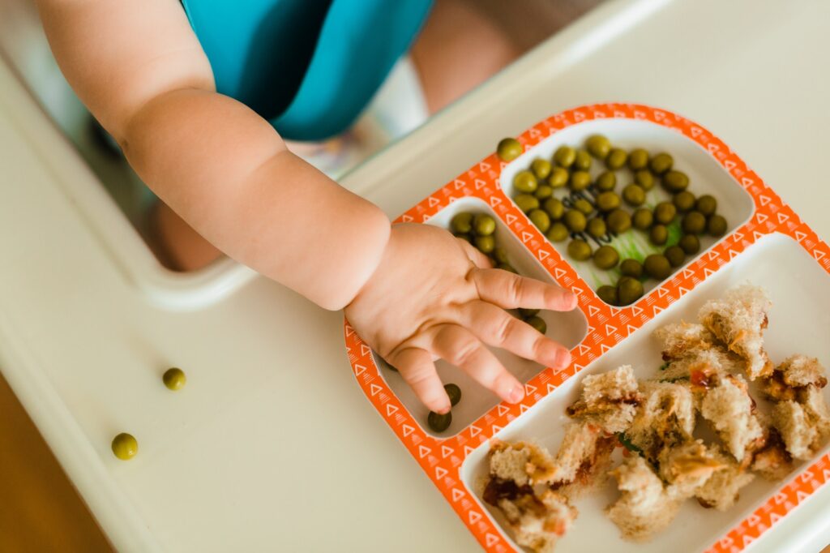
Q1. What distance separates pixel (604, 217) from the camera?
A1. Around 502 mm.

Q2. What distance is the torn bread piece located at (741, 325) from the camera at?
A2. Maybe 439 mm.

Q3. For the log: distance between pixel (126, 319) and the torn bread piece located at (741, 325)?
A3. I'd say 251 mm.

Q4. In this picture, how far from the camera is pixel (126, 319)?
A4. It's 468 mm away.

